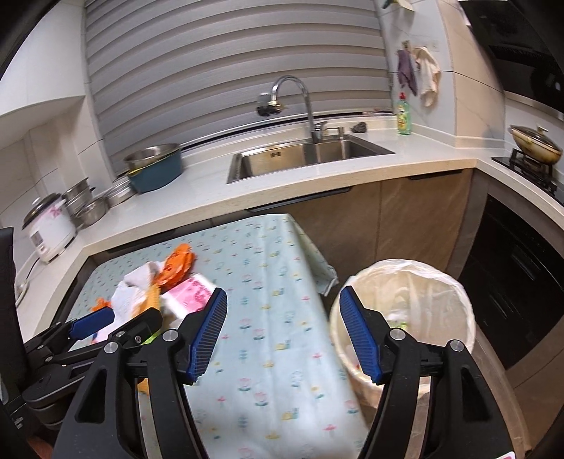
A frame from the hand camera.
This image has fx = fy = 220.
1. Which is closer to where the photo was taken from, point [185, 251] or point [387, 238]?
point [185, 251]
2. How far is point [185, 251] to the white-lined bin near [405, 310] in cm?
48.5
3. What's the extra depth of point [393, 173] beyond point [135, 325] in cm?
44.8
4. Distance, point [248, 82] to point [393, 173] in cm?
79.7
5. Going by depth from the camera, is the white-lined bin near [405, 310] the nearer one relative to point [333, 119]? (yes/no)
Yes
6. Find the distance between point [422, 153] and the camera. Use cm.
62.8
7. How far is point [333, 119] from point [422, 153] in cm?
51.4
